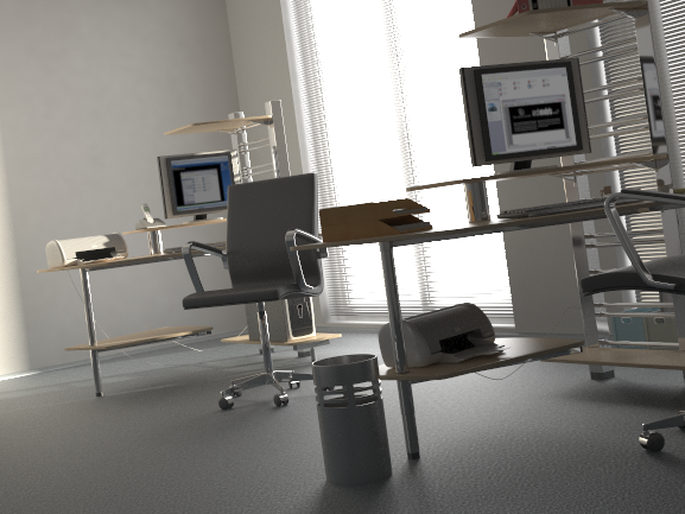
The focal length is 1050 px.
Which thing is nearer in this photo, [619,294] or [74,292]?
[619,294]

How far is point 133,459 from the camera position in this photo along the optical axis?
4.00 m

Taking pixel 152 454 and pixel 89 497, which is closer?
pixel 89 497

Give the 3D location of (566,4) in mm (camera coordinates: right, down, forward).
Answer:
(848, -958, 3999)

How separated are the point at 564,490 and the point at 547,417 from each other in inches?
37.9

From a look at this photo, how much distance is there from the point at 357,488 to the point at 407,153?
400 cm

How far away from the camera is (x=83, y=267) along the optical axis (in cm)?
563

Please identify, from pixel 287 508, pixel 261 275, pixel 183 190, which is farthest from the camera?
pixel 183 190

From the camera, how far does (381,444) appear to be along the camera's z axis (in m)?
3.27

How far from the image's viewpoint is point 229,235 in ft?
17.3

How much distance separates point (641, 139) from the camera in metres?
5.28

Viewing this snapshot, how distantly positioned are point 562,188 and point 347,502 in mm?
3038

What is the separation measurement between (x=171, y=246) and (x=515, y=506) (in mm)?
5462

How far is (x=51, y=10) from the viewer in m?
7.49

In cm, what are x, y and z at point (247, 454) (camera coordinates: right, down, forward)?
(-35, 72, 386)

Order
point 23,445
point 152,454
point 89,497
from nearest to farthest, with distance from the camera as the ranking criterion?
point 89,497 < point 152,454 < point 23,445

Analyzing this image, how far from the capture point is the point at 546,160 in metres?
5.72

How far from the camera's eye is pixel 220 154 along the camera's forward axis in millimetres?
6379

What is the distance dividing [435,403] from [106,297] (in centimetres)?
387

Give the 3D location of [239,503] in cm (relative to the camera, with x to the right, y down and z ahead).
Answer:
(-31, 74, 318)

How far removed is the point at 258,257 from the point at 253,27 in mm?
3337

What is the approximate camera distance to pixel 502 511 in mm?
2808

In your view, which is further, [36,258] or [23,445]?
[36,258]
